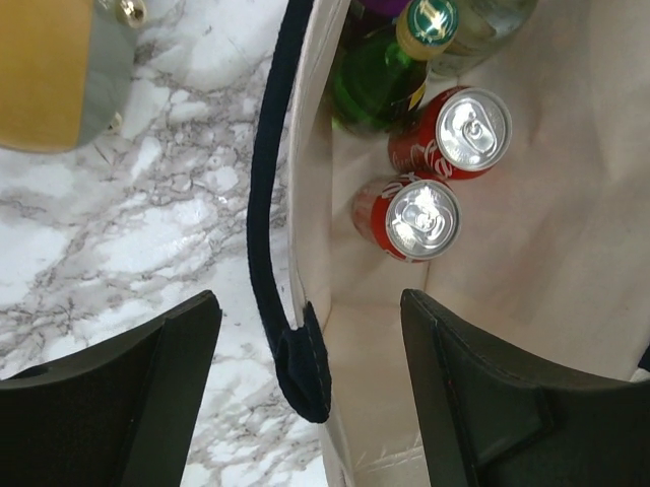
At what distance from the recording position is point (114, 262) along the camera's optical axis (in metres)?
0.367

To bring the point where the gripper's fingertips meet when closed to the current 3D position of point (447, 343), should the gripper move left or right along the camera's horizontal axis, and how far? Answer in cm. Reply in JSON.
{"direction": "right", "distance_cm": 3.6}

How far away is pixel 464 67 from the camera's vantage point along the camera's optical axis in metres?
0.325

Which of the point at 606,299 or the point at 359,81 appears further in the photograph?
the point at 359,81

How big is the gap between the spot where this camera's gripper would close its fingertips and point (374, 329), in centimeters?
20.3

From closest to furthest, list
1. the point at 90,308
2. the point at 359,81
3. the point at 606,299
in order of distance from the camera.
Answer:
the point at 606,299
the point at 359,81
the point at 90,308

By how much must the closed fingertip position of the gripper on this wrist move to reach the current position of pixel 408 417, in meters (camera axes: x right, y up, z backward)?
(0.049, -0.071, -0.060)

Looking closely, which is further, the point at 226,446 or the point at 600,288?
the point at 226,446

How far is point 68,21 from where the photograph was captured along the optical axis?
0.749ft

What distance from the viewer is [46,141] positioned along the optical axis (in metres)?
0.232

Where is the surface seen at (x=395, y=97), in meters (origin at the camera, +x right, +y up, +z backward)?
(0.042, 0.096, -0.253)

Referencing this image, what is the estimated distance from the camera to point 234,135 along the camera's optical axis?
0.362m

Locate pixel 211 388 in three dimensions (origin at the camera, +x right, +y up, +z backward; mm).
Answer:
(-116, -138, -393)

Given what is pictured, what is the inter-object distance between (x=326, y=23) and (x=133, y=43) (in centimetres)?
25.6

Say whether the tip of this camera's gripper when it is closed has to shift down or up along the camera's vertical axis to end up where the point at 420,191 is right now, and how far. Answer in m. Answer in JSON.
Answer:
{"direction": "up", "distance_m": 0.057}

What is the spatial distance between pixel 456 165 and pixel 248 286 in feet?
0.722

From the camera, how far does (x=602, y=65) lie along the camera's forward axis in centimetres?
23.0

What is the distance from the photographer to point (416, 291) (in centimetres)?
13.8

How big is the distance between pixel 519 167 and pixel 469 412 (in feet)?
0.935

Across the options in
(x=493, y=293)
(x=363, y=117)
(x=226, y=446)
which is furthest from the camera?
(x=226, y=446)

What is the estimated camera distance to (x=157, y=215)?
0.365m

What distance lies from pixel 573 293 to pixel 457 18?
0.576 ft

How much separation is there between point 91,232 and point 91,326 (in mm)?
89

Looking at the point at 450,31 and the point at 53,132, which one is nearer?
the point at 450,31

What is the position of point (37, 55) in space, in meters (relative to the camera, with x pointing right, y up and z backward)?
(-0.155, 0.103, -0.209)

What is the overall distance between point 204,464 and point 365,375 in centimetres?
24.4

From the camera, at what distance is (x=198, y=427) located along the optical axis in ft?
1.306
